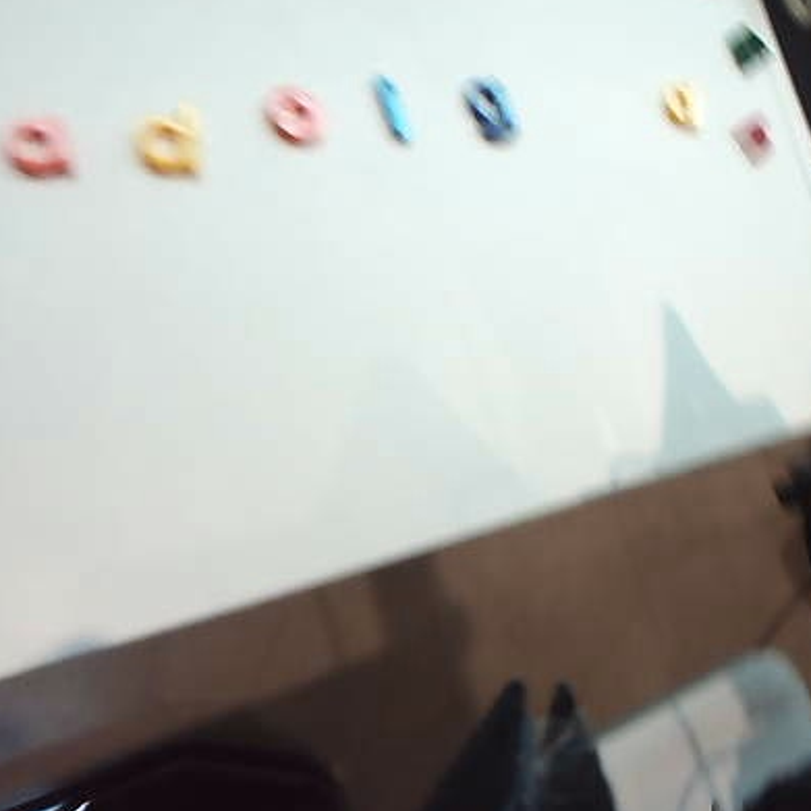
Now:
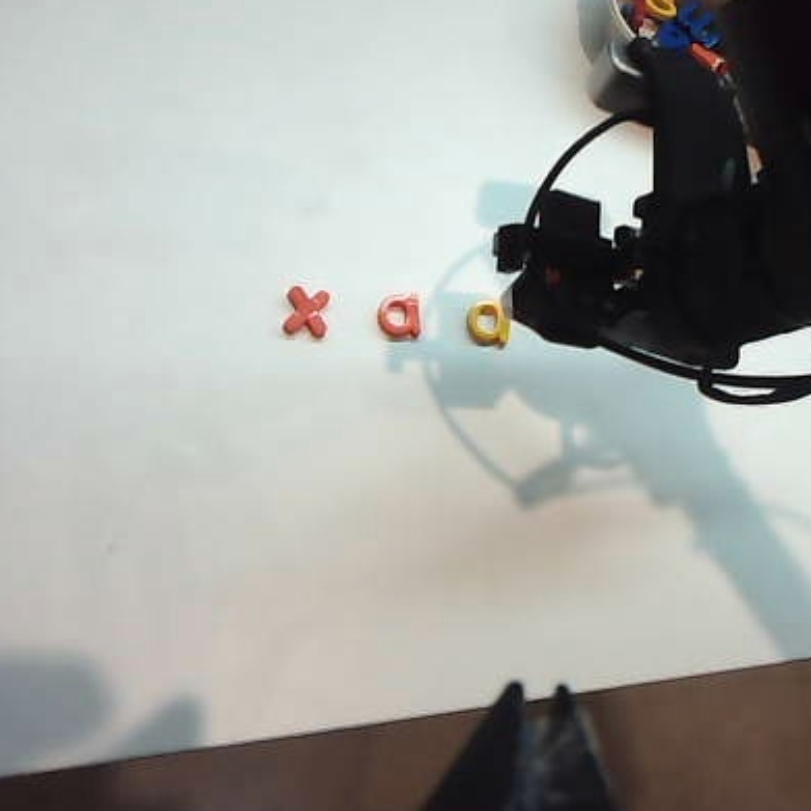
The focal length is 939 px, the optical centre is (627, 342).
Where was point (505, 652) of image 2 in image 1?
[245, 544]
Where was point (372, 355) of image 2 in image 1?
[8, 204]
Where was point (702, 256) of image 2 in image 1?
moved
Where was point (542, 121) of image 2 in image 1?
out of view
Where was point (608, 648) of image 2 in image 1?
[375, 519]
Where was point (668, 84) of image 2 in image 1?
moved
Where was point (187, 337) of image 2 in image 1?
out of view
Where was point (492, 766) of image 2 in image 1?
on the gripper
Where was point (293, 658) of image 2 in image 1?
out of view
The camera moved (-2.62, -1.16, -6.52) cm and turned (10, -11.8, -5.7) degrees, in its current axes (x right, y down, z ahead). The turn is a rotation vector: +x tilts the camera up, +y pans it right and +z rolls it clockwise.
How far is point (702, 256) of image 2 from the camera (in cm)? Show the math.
Same point in image 1: it moved, so can't triangulate
Estimated depth ≈ 33.9 cm
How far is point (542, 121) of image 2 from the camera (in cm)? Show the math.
Same point in image 1: out of view, so can't triangulate
Estimated depth ≈ 58.0 cm
